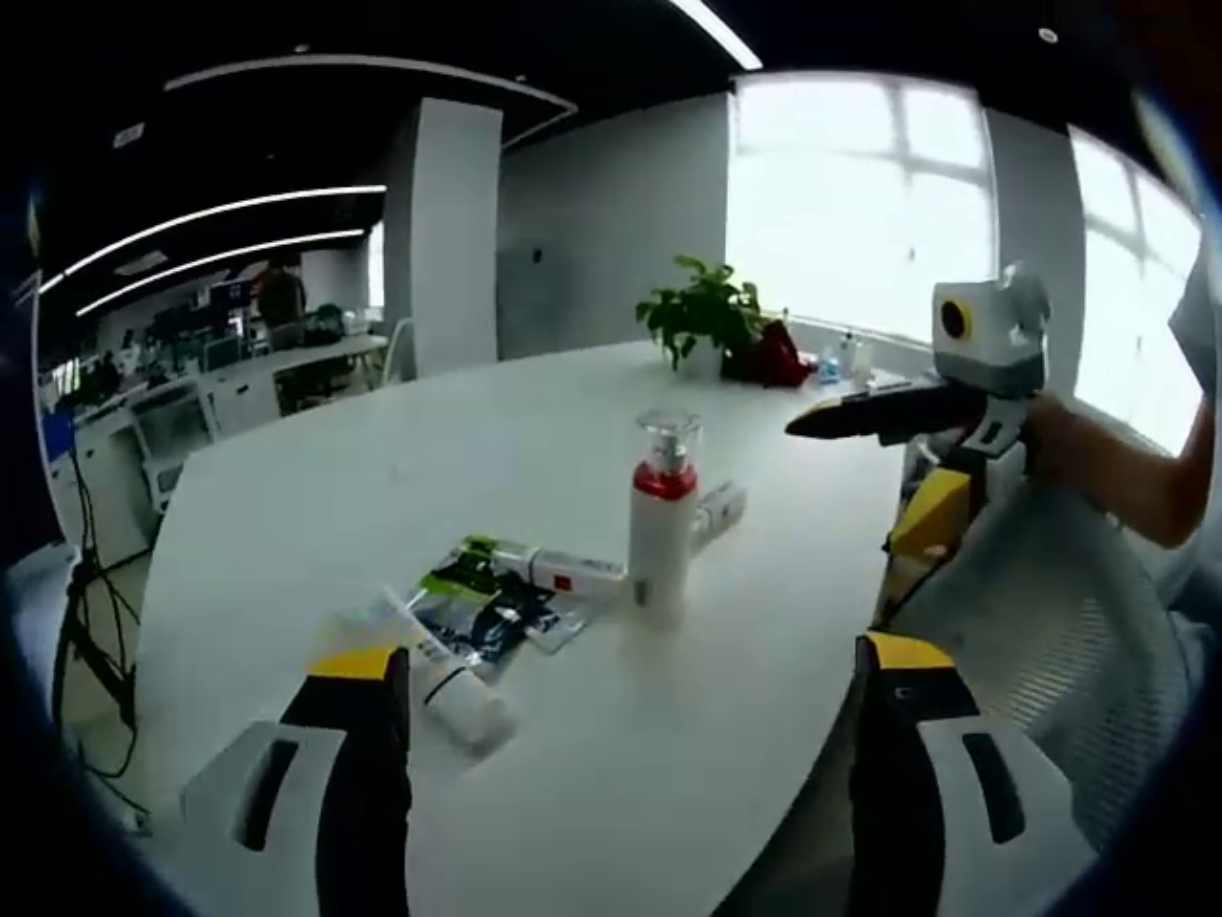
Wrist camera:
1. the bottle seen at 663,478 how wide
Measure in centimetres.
Maybe 4.4 cm.
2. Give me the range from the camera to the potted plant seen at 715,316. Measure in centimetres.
The potted plant seen at 715,316 sits about 103.3 cm away.
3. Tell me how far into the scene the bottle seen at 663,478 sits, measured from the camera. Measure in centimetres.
Roughly 26.3 cm from the viewpoint.
